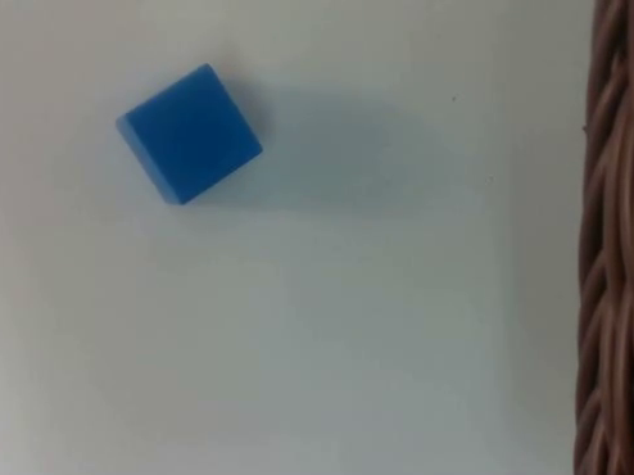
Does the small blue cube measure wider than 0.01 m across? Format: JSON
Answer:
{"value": true}
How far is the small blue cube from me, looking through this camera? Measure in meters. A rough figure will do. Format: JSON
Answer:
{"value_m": 0.24}
